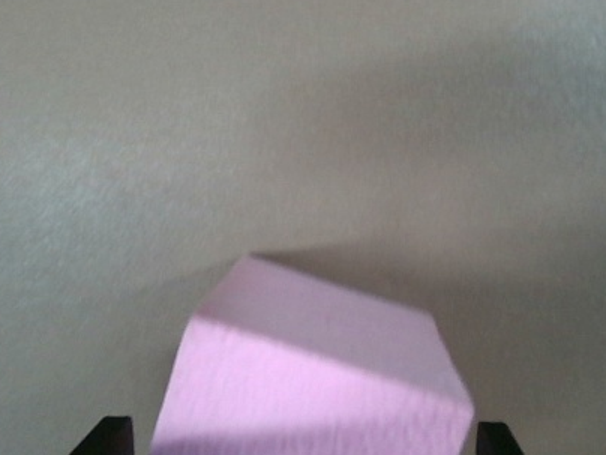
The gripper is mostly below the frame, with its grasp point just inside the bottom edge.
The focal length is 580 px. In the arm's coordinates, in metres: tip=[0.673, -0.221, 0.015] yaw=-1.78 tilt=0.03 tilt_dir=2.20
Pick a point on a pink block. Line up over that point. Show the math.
Pink block: pixel (309, 440)
Spot straight below the gripper: (305, 450)
Offset right in the picture ≈ 0.005 m
Offset up in the picture ≈ 0.025 m
Picture right, in the arm's axes = (cos(yaw), sin(yaw)) = (cos(-1.78), sin(-1.78)) = (-0.208, -0.978)
Picture up, in the arm's axes = (-sin(yaw), cos(yaw)) = (0.978, -0.208)
Move = offset right × picture right + offset up × picture up = 0.005 × (-0.208, -0.978) + 0.025 × (0.978, -0.208) = (0.023, -0.010) m
New position = tip + move = (0.673, -0.221) + (0.023, -0.010) = (0.696, -0.231) m
Distance to move = √(0.023² + (-0.010)²) = 0.025 m
Lined up to begin with (within 0.02 m)? 0.025 ≥ 0.02, so no
